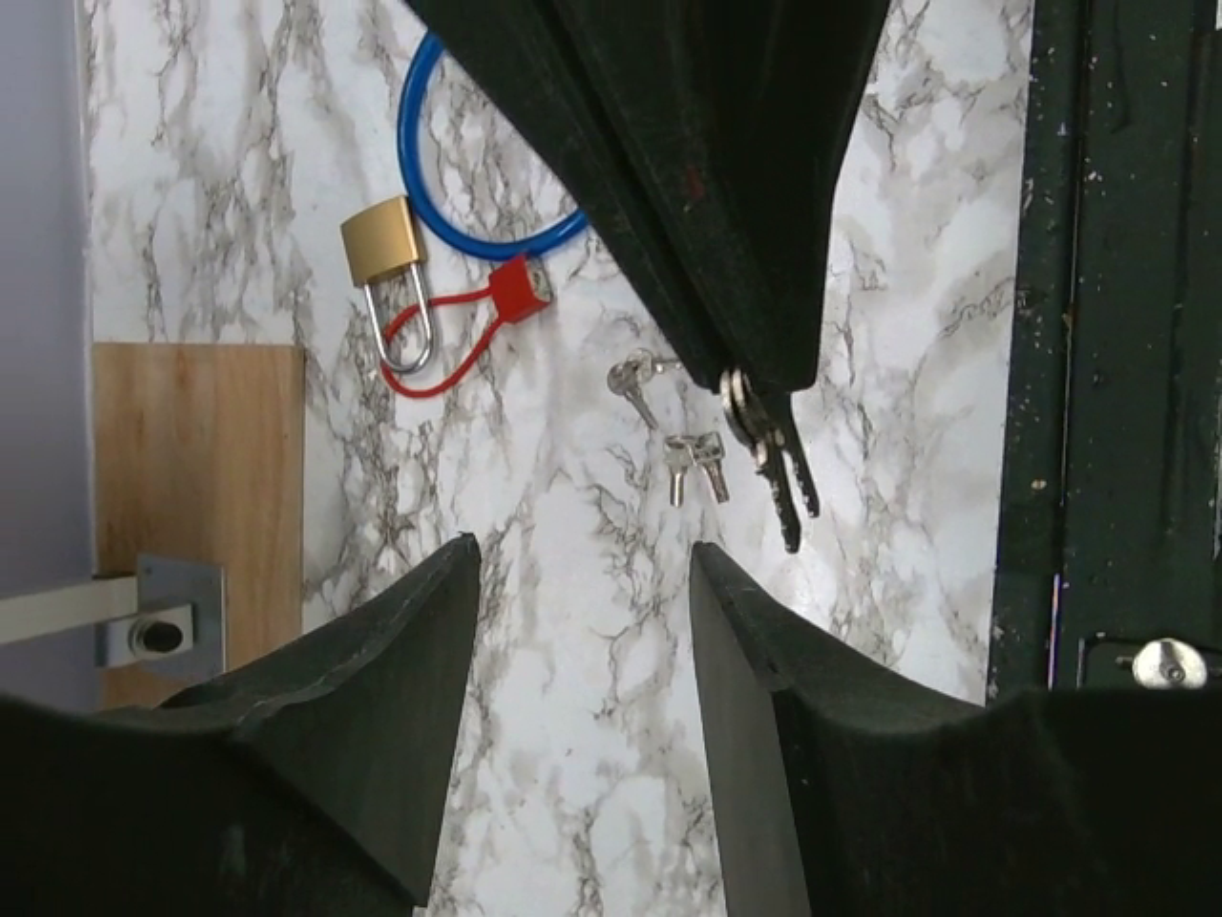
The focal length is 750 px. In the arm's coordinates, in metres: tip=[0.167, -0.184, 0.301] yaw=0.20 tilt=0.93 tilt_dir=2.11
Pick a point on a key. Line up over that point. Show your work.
Key: at (707, 447)
Where the gripper would land: (818, 491)
Gap right in the image ≈ -0.063 m
Gap up in the image ≈ 0.025 m
Image right, in the arm's axes = (cos(yaw), sin(yaw)) = (cos(0.20), sin(0.20)) = (0.980, 0.199)
Image up, in the arm's axes = (-sin(yaw), cos(yaw)) = (-0.199, 0.980)
Move = gap right × image right + gap up × image up = -0.063 × (0.980, 0.199) + 0.025 × (-0.199, 0.980) = (-0.067, 0.012) m
New position = tip + move = (0.167, -0.184) + (-0.067, 0.012) = (0.100, -0.172) m
Distance to move = √((-0.067)² + 0.012²) = 0.068 m
Already lined up (within 0.02 m)? 0.068 ≥ 0.02, so no
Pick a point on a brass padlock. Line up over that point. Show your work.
Brass padlock: at (384, 249)
Where the gripper would land: (818, 491)
Gap right in the image ≈ -0.276 m
Gap up in the image ≈ 0.158 m
Image right, in the arm's axes = (cos(yaw), sin(yaw)) = (cos(0.20), sin(0.20)) = (0.980, 0.199)
Image up, in the arm's axes = (-sin(yaw), cos(yaw)) = (-0.199, 0.980)
Move = gap right × image right + gap up × image up = -0.276 × (0.980, 0.199) + 0.158 × (-0.199, 0.980) = (-0.302, 0.100) m
New position = tip + move = (0.167, -0.184) + (-0.302, 0.100) = (-0.135, -0.084) m
Distance to move = √((-0.302)² + 0.100²) = 0.318 m
Already lined up (within 0.02 m)? 0.318 ≥ 0.02, so no
